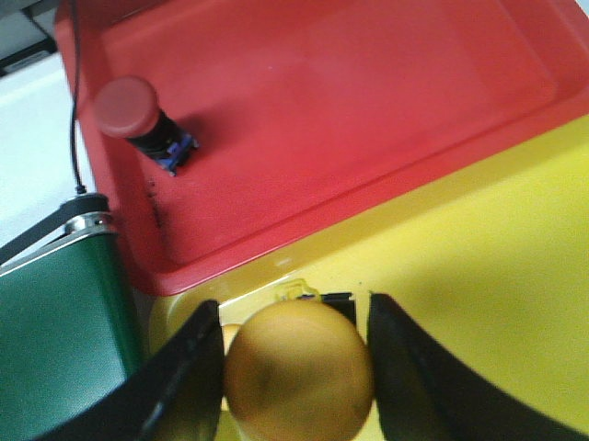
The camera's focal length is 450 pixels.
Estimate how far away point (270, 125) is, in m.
0.327
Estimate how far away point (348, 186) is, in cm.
30.2
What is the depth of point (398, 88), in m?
0.318
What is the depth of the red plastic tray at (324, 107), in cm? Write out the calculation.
Real size ≈ 27.3 cm
Edge pixels: (87, 147), (508, 147)
Apparent size = 508 − 87 = 421 px
Distance from the camera = focal length × real size ÷ apparent size = 450 × 27.3 ÷ 421 = 29.2 cm
